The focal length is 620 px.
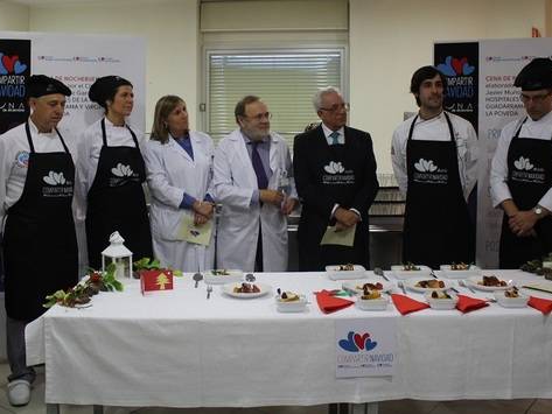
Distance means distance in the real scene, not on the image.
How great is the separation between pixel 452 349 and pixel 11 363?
2218mm

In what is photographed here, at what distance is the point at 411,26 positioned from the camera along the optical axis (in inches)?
259

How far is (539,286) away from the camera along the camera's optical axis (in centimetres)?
245

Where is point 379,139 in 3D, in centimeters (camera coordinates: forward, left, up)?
(678, -112, 73)

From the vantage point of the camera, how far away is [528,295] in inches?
90.1

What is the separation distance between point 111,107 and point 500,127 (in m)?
2.37

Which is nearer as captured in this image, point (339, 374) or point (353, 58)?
point (339, 374)

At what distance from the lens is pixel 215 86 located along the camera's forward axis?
23.2 feet

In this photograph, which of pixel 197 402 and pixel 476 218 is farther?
pixel 476 218

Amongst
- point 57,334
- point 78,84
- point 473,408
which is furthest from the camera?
point 78,84

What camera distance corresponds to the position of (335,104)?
3.24 meters

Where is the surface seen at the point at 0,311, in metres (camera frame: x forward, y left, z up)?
(3.51, 1.58, -0.60)

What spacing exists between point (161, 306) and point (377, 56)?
5.11 m

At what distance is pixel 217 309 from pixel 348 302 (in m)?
0.45

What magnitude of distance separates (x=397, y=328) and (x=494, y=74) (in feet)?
8.10

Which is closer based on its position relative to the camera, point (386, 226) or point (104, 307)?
point (104, 307)

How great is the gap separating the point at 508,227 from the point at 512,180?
0.25 m

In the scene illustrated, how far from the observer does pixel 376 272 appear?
2674 millimetres

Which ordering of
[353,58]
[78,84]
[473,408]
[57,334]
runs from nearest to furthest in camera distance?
[57,334] < [473,408] < [78,84] < [353,58]

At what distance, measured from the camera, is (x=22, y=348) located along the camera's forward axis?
310cm

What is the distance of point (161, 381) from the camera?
2030 mm

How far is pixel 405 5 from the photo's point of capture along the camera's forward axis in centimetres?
657

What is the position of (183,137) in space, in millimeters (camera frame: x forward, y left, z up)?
(3439, 512, 389)
